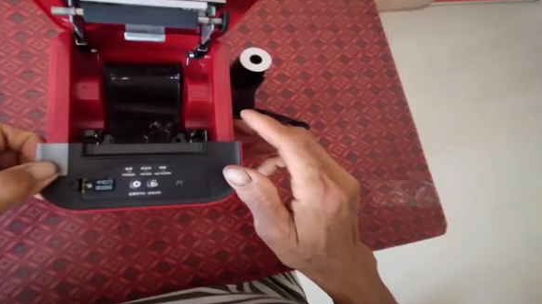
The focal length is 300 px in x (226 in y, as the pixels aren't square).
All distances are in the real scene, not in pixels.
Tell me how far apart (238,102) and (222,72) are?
0.261 ft

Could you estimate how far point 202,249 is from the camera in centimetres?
28.2

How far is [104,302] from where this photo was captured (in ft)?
0.80

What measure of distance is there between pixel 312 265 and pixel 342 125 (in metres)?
0.20

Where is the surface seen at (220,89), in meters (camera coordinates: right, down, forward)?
(-0.036, -0.059, 0.205)

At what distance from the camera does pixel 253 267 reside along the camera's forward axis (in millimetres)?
304

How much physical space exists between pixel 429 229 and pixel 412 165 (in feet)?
0.31

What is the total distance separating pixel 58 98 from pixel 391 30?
1496mm

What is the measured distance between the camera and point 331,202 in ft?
0.61

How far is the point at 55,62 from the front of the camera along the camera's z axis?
6.33 inches

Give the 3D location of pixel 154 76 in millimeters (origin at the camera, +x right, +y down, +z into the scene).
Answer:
(-87, -77, 209)

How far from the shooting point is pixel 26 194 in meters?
0.12

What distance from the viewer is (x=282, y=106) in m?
0.33

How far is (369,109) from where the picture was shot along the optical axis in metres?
0.37

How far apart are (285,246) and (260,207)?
4.0 centimetres

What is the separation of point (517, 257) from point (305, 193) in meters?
1.98

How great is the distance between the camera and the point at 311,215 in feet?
0.62

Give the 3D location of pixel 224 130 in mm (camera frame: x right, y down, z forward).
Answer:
(-32, -20, 206)
